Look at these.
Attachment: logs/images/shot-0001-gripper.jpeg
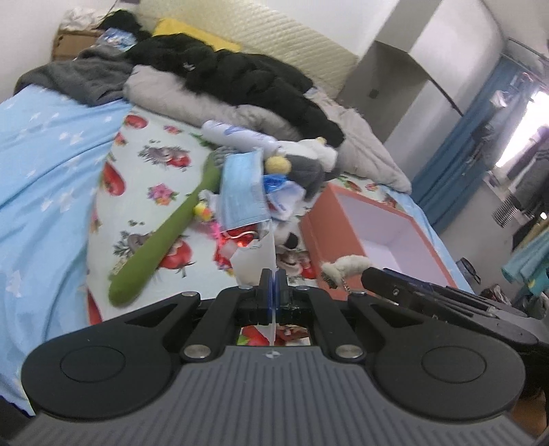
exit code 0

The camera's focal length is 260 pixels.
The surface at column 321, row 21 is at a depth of 65.3 in.
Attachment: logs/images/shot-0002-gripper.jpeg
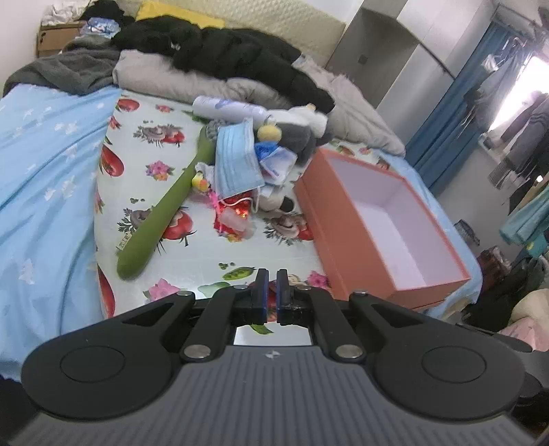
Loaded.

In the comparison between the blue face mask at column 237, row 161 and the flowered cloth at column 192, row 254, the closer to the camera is the flowered cloth.
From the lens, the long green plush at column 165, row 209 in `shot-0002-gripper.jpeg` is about 14.7 in away.
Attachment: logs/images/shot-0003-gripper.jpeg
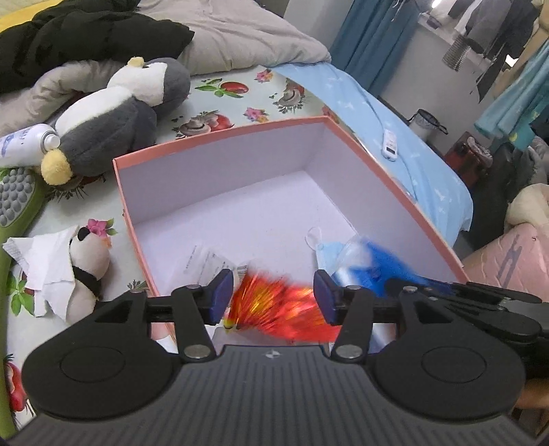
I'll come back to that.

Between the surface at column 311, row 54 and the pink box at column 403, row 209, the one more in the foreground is the pink box at column 403, row 209.
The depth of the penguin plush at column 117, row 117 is 11.3 in.
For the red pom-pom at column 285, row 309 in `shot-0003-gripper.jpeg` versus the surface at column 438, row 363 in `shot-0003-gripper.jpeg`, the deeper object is the red pom-pom at column 285, row 309 in `shot-0003-gripper.jpeg`.
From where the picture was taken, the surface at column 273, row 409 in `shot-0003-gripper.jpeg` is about 1.6 in away.
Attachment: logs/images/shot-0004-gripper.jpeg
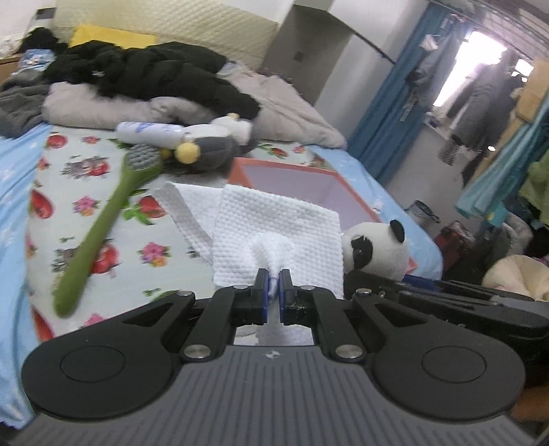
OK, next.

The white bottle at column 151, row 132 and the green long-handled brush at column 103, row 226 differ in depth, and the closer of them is the green long-handled brush.
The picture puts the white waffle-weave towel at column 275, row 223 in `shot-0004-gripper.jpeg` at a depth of 7.6 in.
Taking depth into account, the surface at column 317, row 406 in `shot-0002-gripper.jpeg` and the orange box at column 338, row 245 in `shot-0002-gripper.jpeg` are 16.0 in apart.
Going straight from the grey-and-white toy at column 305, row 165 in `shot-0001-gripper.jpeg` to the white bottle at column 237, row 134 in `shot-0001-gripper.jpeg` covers 7.0 in.
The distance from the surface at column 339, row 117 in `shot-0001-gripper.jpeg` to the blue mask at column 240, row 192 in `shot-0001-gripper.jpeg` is 43.2 in.
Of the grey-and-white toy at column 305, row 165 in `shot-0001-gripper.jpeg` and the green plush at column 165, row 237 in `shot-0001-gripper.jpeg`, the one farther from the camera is the grey-and-white toy.
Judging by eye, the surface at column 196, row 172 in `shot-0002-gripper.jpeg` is 18.3 in from the camera.
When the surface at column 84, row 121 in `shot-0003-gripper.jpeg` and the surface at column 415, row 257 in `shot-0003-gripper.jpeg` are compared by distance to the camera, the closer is the surface at column 84, row 121 in `shot-0003-gripper.jpeg`.
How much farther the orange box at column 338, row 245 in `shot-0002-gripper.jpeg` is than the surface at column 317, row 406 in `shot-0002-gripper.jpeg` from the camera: 15.5 in.
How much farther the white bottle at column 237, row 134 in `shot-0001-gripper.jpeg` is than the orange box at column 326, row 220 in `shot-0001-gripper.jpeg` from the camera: 3.6 in.
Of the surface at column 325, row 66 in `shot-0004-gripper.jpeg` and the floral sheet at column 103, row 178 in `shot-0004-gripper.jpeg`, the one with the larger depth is the surface at column 325, row 66 in `shot-0004-gripper.jpeg`.
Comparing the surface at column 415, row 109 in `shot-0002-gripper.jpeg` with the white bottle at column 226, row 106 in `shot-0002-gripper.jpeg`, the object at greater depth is the surface at column 415, row 109 in `shot-0002-gripper.jpeg`.
